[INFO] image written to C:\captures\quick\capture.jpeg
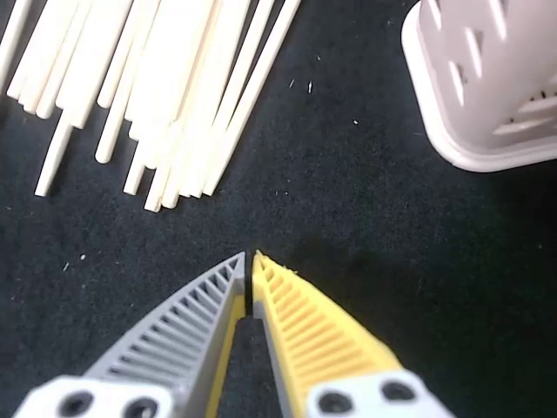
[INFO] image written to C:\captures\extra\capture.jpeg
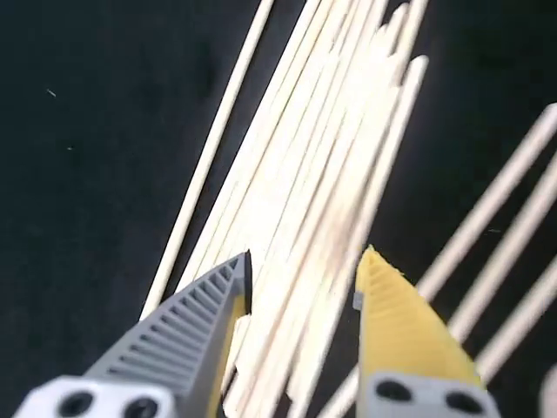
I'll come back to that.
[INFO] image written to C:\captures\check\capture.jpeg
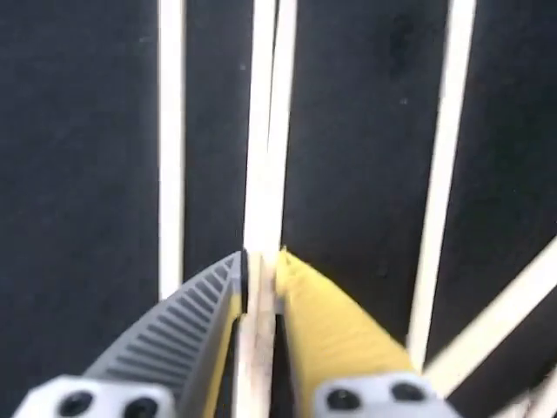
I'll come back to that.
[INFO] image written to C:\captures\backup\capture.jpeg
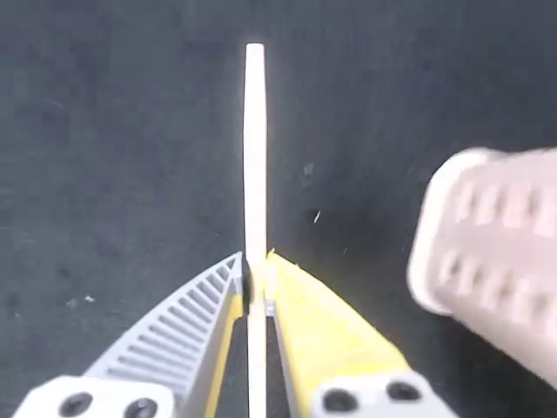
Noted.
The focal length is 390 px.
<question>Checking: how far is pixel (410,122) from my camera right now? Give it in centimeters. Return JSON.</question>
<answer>{"answer_cm": 17.8}</answer>
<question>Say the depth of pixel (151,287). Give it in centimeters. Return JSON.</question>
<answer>{"answer_cm": 18.2}</answer>
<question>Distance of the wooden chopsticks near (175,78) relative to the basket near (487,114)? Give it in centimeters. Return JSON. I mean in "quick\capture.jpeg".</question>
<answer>{"answer_cm": 11.5}</answer>
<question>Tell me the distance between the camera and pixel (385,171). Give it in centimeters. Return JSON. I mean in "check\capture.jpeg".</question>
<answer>{"answer_cm": 11.3}</answer>
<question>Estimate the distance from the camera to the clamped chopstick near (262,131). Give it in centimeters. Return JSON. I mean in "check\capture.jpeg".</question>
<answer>{"answer_cm": 11.0}</answer>
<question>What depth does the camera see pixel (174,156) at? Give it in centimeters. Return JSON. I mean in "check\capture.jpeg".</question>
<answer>{"answer_cm": 11.1}</answer>
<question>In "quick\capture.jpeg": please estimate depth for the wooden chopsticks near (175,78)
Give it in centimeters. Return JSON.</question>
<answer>{"answer_cm": 16.2}</answer>
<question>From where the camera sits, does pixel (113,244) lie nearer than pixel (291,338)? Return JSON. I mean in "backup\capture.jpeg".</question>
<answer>{"answer": false}</answer>
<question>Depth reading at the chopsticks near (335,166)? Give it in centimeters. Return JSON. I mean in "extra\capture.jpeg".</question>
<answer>{"answer_cm": 17.7}</answer>
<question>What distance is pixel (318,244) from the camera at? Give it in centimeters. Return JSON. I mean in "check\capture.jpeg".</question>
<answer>{"answer_cm": 11.7}</answer>
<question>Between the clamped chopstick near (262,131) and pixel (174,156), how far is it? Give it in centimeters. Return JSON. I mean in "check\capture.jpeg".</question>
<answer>{"answer_cm": 2.6}</answer>
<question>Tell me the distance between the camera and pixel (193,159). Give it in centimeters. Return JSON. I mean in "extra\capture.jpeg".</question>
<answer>{"answer_cm": 18.5}</answer>
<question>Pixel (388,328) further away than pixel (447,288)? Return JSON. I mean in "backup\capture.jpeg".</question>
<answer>{"answer": true}</answer>
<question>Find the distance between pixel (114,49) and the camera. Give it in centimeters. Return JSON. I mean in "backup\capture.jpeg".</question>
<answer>{"answer_cm": 17.2}</answer>
